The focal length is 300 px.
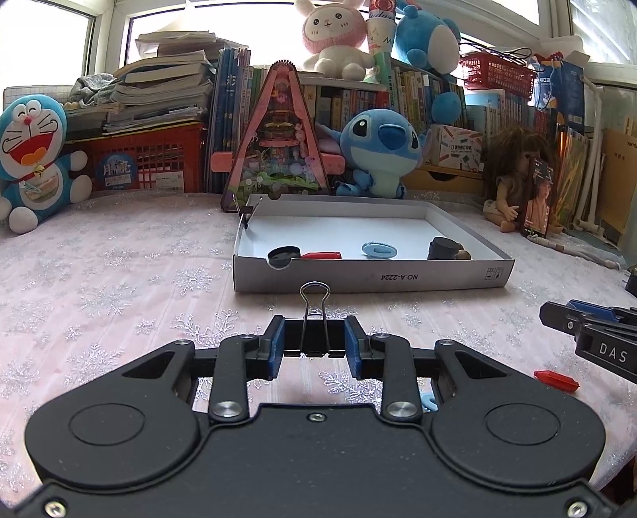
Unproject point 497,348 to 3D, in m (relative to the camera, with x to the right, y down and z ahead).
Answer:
(0.151, 0.081, 0.207)

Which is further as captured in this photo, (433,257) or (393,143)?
(393,143)

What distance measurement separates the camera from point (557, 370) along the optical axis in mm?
176

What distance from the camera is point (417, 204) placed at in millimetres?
490

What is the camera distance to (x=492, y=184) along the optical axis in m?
0.58

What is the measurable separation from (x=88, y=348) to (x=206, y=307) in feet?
0.35

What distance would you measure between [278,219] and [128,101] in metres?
0.39

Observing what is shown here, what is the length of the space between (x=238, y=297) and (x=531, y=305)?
0.31 m

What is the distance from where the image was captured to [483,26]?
1.985 ft

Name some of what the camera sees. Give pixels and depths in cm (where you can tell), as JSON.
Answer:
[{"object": "phone", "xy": [537, 199], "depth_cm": 48.7}, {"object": "white cardboard tray", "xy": [370, 275], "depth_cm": 26.2}, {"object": "doll", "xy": [513, 175], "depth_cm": 53.1}, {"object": "black cylinder", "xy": [443, 248], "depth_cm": 32.1}, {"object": "black cap", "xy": [283, 255]}, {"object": "black binder clip", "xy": [314, 330], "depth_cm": 14.1}]

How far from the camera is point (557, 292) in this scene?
294mm

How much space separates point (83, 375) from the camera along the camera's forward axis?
139mm

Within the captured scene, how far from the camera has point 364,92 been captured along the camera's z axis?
557 mm

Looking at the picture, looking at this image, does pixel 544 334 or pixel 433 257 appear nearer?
pixel 544 334

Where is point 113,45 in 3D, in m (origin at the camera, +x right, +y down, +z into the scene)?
(-0.589, -0.598, 0.548)

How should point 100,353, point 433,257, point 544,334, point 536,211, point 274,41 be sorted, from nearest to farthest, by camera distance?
point 100,353, point 544,334, point 433,257, point 536,211, point 274,41

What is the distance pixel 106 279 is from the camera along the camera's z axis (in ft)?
0.80

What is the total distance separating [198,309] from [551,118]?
3.101 ft
